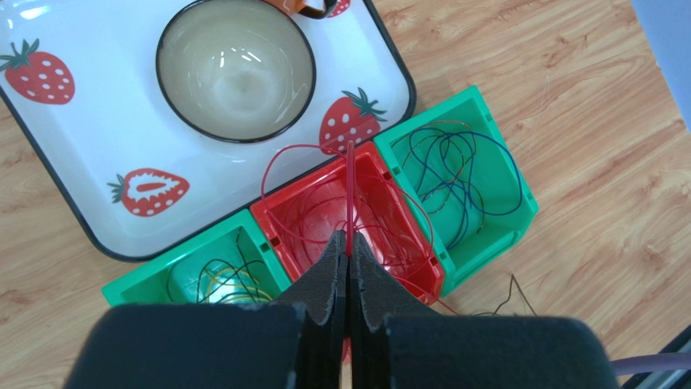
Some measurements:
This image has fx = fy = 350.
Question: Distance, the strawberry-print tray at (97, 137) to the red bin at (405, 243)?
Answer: Looks like 30.7 centimeters.

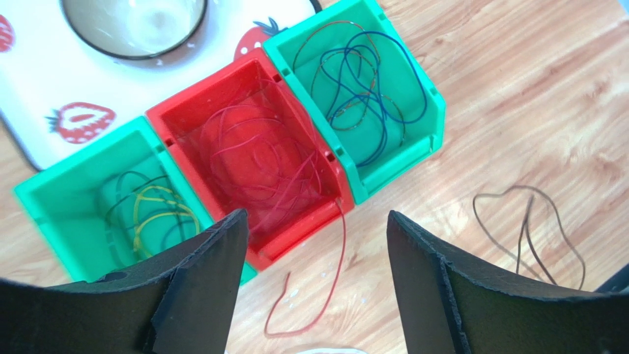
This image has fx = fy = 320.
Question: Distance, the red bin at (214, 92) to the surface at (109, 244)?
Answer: Looks like 18.3 centimeters.

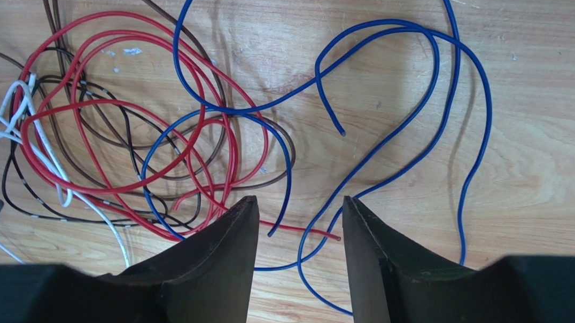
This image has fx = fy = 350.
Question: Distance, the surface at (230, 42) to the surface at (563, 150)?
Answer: Looks like 14.5 centimeters.

